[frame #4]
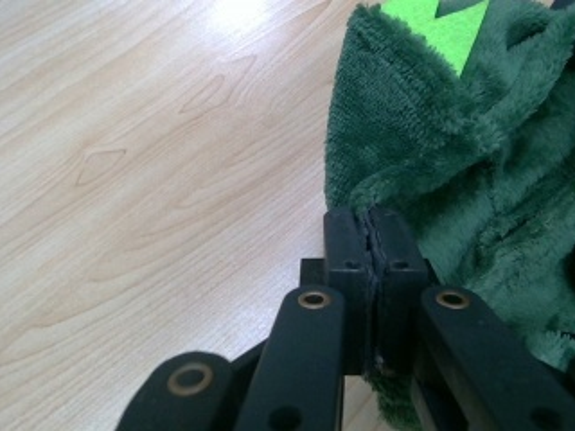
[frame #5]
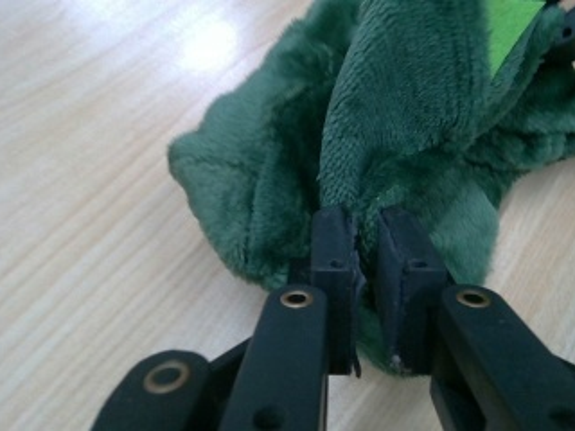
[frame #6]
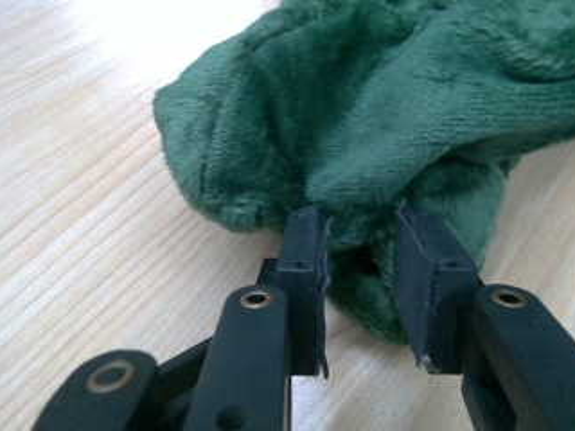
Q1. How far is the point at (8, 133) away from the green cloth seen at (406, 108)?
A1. 0.203 meters

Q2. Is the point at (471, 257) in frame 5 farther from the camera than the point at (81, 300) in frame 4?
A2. nope

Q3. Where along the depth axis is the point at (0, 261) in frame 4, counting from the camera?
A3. 0.205 meters

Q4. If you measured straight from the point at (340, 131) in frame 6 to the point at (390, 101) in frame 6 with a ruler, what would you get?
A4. 0.019 meters

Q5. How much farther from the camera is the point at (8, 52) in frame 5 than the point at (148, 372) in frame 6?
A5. 0.196 meters

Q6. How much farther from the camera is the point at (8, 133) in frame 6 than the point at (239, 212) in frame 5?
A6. 0.099 meters

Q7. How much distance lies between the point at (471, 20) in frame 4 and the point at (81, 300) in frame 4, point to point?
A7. 0.200 meters

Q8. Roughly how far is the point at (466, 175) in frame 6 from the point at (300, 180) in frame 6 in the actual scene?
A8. 0.045 meters

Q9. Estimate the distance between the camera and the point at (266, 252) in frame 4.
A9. 0.197 meters

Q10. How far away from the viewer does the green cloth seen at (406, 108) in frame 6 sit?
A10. 0.109 meters

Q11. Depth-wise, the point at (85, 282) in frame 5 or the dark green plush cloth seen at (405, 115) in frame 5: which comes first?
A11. the dark green plush cloth seen at (405, 115) in frame 5

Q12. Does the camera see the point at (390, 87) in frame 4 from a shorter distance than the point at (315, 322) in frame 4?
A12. nope

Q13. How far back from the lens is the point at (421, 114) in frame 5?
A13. 0.097 meters

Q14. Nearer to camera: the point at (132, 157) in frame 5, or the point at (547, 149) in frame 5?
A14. the point at (547, 149) in frame 5

